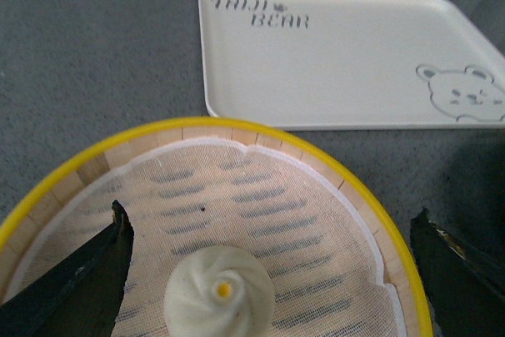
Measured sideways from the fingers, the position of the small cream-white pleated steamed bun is 18 mm left.
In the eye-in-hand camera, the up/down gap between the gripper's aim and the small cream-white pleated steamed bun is 64 mm down.
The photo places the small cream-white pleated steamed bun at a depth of 157 mm.
